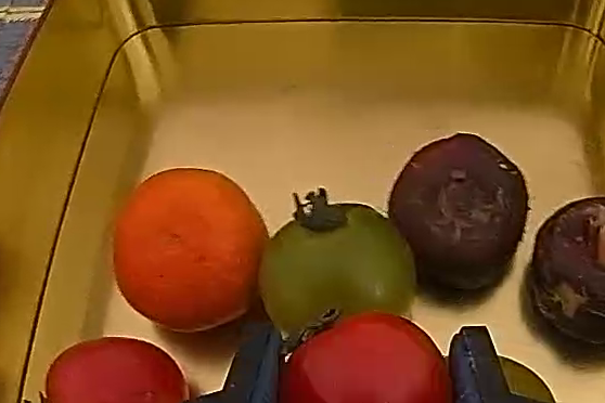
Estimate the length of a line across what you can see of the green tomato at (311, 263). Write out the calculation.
Actual span ≈ 3.4 cm
Edge pixels: (259, 277), (403, 240)
Span in pixels = √((403 − 259)² + (277 − 240)²) = 149 px
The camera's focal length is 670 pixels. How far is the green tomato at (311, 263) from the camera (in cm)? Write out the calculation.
Depth = focal length × actual span ÷ span in pixels = 670 × 3.4 ÷ 149 = 15.3 cm
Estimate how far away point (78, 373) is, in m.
0.135
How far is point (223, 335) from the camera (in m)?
0.171
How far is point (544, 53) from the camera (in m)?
0.222
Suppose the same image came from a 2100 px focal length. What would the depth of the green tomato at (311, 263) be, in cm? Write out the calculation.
Depth = focal length × actual span ÷ span in pixels = 2100 × 3.4 ÷ 149 = 47.9 cm
